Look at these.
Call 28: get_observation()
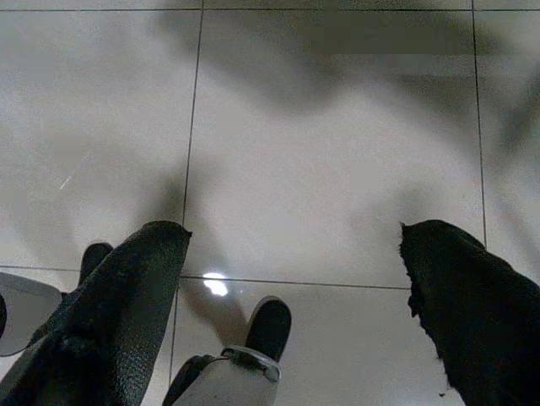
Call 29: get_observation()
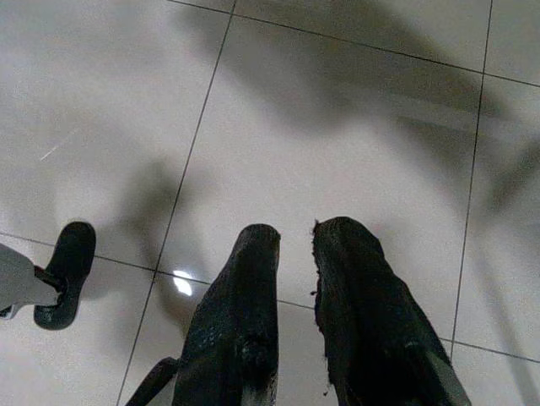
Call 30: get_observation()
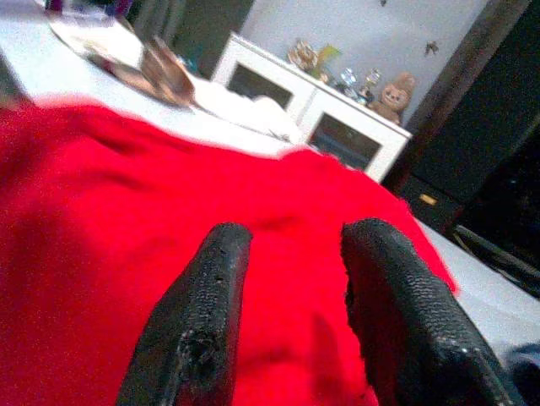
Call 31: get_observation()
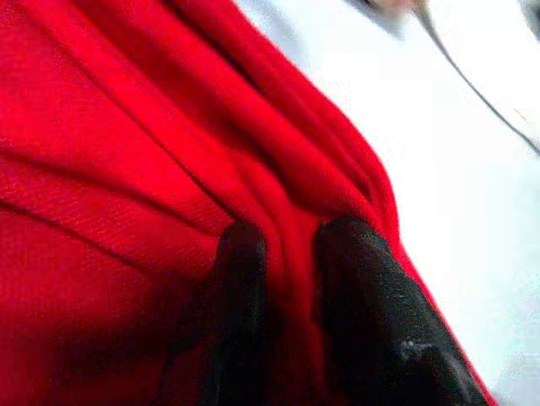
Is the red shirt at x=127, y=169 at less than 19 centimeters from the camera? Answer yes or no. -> yes
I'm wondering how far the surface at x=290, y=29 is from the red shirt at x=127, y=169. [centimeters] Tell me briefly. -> approx 11.2 centimeters
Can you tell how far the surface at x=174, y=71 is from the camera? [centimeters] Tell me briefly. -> Somewhere near 8.6 centimeters.
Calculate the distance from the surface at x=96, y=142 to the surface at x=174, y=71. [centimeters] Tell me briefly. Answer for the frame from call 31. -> Approximately 2.7 centimeters.
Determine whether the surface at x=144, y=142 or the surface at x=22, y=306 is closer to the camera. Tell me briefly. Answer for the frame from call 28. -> That would be the surface at x=22, y=306.
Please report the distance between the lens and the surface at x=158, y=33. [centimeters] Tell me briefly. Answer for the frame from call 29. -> 71.9 centimeters.
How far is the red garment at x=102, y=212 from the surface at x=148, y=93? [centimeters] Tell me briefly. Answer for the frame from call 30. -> That's roughly 33.0 centimeters.
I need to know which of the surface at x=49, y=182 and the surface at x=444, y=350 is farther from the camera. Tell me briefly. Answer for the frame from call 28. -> The surface at x=49, y=182, it's more distant.
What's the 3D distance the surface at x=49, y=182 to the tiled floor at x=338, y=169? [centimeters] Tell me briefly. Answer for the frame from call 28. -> The distance is about 57.0 centimeters.
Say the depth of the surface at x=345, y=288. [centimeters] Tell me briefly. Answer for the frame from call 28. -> 61.3 centimeters from the camera.
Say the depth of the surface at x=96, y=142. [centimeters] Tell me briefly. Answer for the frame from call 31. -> Estimated at 7.7 centimeters.
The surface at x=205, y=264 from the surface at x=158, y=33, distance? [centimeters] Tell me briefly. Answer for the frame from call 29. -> They're about 49.5 centimeters apart.
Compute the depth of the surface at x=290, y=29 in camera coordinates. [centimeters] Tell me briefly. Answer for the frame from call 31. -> Close to 15.5 centimeters.
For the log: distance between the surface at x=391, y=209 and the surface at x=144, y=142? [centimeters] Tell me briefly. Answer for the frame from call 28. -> The distance is about 50.0 centimeters.
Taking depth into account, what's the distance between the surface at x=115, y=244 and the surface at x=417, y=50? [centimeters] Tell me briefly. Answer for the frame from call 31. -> Just about 25.5 centimeters.
